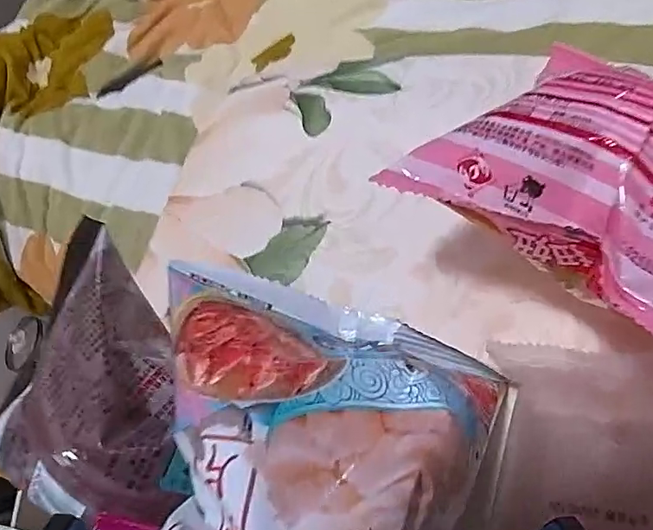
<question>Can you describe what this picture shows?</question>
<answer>Several plastic packages, including a pink one on the right and a blue and red one near the bottom, lie on or near a fabric with flowers and green and white stripes.</answer>
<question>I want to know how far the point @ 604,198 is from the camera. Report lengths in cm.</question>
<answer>11 cm</answer>
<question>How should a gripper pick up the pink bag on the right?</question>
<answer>Grip it gently by a sealed edge so that the soft bag isn't crushed or torn.</answer>
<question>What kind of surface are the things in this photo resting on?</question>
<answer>A flower-patterned fabric, like a bedspread</answer>
